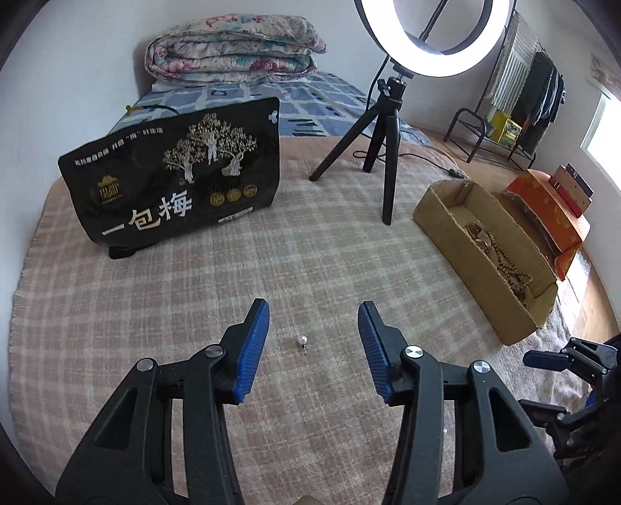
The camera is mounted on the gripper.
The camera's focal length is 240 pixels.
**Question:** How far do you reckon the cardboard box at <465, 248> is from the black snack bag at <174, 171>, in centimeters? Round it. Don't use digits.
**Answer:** Thirty-five centimetres.

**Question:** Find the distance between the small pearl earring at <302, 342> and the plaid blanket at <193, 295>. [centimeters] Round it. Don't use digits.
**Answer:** Eleven centimetres.

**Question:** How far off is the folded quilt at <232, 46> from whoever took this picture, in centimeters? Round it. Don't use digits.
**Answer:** Sixty-five centimetres.

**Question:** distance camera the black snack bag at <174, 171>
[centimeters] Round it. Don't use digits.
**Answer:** Twenty centimetres.

